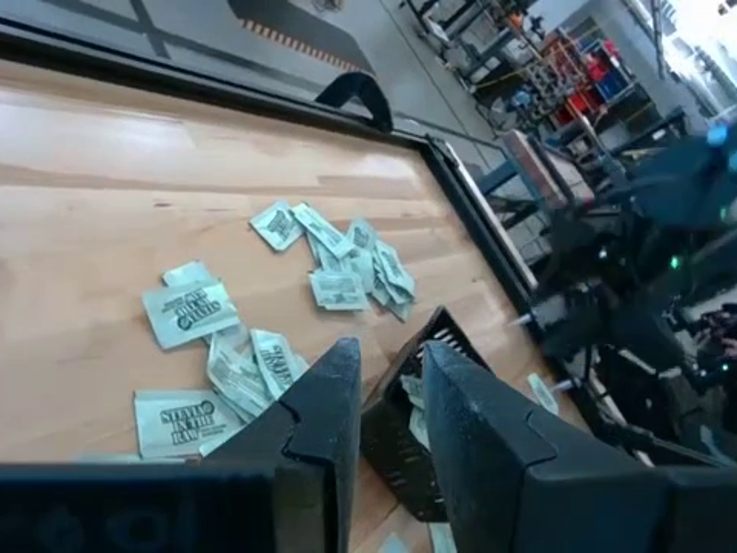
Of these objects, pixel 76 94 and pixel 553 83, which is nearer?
pixel 76 94

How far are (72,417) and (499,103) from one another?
470.3 centimetres

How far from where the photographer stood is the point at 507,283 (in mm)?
758

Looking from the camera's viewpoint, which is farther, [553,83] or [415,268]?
[553,83]

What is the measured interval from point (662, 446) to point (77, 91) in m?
0.788

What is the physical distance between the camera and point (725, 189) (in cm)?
33.9

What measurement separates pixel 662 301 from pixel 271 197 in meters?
0.338

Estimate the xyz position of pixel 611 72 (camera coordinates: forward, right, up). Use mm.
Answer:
(4044, 1952, 1635)

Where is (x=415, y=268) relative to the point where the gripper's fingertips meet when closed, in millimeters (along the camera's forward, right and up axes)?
(463, 47, 30)

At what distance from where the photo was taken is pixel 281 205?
1.443 feet

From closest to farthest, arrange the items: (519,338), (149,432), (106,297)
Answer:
(149,432) < (106,297) < (519,338)

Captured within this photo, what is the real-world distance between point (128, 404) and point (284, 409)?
20.9 cm

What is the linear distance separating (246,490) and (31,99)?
0.358 m

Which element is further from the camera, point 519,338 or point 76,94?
point 519,338

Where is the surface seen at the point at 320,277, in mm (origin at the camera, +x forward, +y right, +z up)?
(419, -41, -1)

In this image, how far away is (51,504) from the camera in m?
0.036

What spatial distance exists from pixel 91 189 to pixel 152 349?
0.110 metres

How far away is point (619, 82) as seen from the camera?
4.029 m

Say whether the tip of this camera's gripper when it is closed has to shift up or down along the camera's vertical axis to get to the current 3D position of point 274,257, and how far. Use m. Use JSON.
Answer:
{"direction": "up", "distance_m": 0.035}

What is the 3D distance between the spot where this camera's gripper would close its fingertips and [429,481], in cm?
24.8

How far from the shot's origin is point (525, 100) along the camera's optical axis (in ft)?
14.281

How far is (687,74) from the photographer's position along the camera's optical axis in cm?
388.6

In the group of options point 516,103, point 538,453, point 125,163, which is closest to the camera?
point 538,453

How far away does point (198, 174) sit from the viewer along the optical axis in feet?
1.254

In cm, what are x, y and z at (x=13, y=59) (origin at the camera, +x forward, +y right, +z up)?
(30.9, -22.8, 13.9)

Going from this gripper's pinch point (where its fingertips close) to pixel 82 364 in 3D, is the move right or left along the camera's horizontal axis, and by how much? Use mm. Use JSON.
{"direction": "left", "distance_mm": 148}

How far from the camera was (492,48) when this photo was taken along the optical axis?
4376 millimetres
